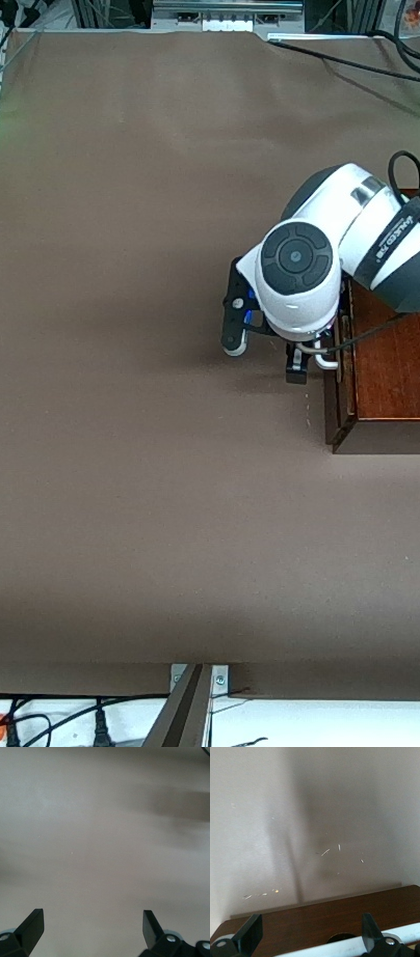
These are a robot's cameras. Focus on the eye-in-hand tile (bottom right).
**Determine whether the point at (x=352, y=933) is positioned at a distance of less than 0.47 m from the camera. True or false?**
true

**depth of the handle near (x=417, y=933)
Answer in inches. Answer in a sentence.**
The range from the camera to the handle near (x=417, y=933) is 6.0 in.

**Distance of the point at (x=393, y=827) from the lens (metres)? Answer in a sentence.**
The point at (x=393, y=827) is at a depth of 0.283 m.

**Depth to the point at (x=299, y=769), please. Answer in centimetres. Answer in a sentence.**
The camera sees the point at (x=299, y=769) at a depth of 24.7 cm.

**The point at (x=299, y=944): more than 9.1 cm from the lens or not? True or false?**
true

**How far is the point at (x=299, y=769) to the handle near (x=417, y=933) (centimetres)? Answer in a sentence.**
The Euclidean distance from the point at (x=299, y=769) to the handle near (x=417, y=933) measures 24.7 cm.

